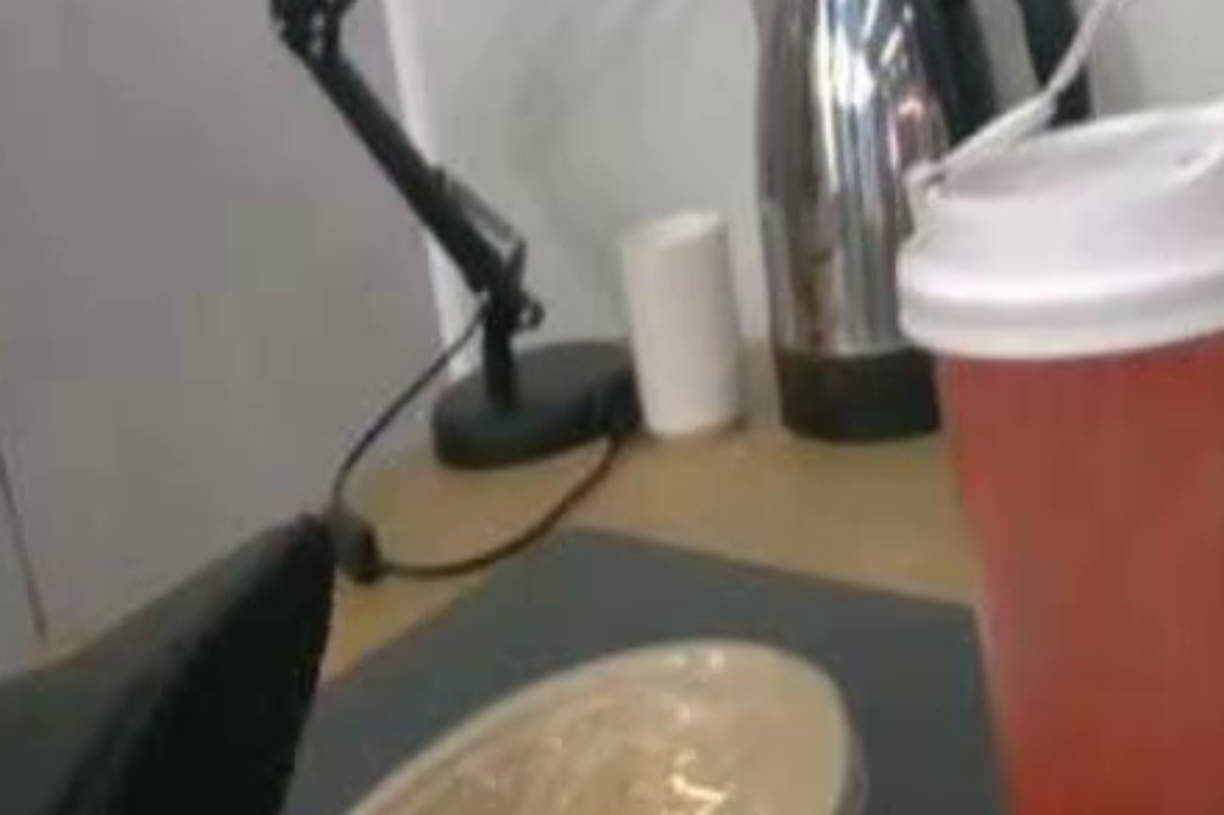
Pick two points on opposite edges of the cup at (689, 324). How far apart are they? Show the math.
Actual size ≈ 6.5 cm
Opposite edges: (631, 333), (735, 317)
Size in pixels = √((735 - 631)² + (333 - 317)²) = 105 px
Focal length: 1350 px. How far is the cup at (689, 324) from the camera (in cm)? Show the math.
Distance from the camera = focal length × actual size / size in pixels = 1350 × 6.5 / 105 = 83.6 cm
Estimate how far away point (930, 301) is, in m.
0.266
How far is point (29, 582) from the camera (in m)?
1.172
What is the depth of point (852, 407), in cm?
79.2
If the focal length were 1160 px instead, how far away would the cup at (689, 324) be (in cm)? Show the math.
Distance from the camera = focal length × actual size / size in pixels = 1160 × 6.5 / 105 = 71.8 cm
